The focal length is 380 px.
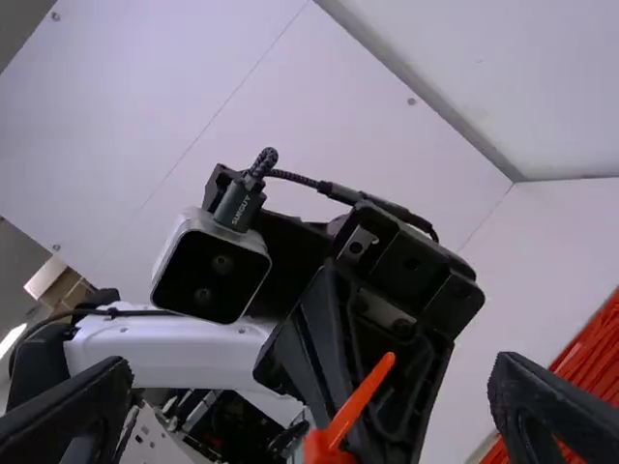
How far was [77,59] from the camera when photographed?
0.770m

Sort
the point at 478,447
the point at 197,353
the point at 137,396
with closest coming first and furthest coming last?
the point at 197,353 < the point at 137,396 < the point at 478,447

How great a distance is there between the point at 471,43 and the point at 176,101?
1.882 ft

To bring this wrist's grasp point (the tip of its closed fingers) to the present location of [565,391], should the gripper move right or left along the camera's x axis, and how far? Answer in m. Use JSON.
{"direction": "right", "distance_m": 0.047}

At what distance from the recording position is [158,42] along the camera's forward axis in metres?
0.774

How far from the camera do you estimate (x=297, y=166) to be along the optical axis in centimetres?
81.7

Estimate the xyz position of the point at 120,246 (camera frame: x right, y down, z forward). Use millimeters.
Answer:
(-407, 20, 807)

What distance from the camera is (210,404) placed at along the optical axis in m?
1.642

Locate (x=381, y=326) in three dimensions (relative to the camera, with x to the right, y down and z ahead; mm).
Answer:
(30, 38, 161)

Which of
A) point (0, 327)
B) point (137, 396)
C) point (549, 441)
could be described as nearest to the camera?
point (549, 441)

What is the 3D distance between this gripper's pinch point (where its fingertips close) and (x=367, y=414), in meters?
0.034

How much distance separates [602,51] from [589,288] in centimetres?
30.2

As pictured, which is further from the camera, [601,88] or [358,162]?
[358,162]

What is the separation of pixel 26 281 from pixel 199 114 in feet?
11.050

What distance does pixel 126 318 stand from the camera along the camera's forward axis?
30.3 cm

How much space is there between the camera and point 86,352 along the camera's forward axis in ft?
0.917

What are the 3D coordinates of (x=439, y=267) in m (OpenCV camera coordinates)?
(0.057, 0.014, 0.169)

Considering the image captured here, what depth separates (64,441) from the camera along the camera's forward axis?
0.234ft

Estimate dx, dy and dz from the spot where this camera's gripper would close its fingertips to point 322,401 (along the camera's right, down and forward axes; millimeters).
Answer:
(3, 20, 30)

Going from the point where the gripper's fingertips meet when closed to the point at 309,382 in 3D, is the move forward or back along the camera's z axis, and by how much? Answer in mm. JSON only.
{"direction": "forward", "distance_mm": 42}

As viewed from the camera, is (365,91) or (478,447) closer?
(478,447)

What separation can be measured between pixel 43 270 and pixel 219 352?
9.453 feet

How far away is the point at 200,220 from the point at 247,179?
0.086 feet

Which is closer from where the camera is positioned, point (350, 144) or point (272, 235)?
point (272, 235)

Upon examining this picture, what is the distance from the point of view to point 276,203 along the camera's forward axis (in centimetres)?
82.0

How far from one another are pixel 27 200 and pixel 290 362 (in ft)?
2.862

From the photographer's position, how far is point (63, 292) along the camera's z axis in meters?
2.567
